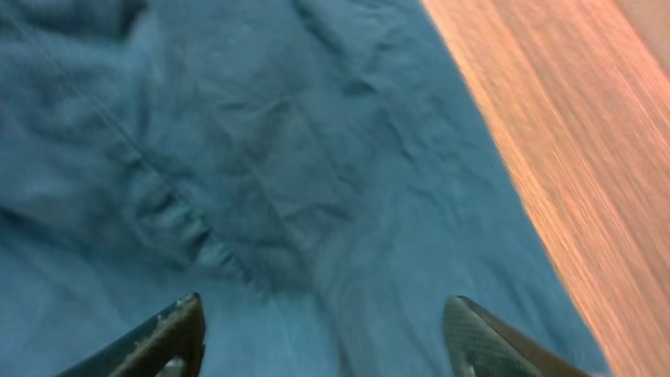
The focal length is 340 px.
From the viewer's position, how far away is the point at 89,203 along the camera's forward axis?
0.19 m

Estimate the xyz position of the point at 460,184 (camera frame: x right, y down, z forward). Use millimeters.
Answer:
(82, -2, 218)

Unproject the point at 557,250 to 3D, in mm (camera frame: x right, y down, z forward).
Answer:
(143, 40, 213)

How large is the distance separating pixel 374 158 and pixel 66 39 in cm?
19.8

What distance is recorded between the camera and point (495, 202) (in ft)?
0.71

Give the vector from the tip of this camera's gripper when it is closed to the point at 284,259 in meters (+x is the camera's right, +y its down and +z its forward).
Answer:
(-0.027, 0.006, 0.099)

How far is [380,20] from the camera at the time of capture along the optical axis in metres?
0.24

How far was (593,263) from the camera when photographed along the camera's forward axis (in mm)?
213

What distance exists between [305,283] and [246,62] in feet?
0.46

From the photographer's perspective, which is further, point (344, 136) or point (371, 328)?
point (344, 136)

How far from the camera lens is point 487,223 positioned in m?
0.21

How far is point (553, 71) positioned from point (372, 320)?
0.22 m

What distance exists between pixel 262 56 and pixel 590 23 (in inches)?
9.80

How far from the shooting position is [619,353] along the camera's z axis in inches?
7.90

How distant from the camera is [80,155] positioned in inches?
7.53

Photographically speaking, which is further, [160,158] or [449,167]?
[449,167]

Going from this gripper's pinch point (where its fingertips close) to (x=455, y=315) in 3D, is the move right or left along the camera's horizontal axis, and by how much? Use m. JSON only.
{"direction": "right", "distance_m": 0.033}

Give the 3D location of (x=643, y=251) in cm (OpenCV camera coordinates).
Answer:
(20.1, 4.1, 21.7)

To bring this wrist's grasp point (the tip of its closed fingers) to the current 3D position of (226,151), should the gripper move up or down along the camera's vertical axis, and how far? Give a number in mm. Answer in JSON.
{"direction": "up", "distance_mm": 56}

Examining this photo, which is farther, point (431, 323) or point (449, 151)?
point (449, 151)

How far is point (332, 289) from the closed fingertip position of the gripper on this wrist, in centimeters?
10.3

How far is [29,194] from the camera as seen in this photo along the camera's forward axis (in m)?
0.18

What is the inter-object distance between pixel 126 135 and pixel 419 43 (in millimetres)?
199

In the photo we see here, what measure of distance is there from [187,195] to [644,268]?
0.939 ft

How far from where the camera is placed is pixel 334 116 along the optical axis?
21.9 cm
